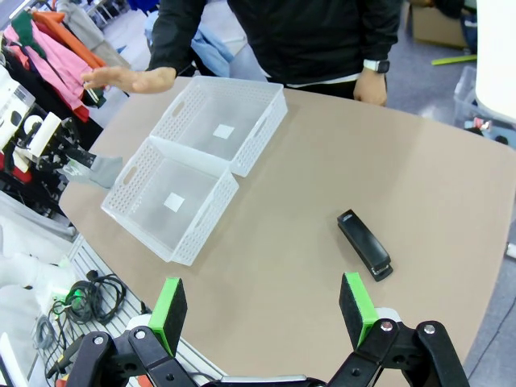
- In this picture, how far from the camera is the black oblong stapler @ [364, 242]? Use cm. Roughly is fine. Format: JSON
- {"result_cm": 41}
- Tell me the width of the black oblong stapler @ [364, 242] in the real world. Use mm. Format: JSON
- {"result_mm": 36}
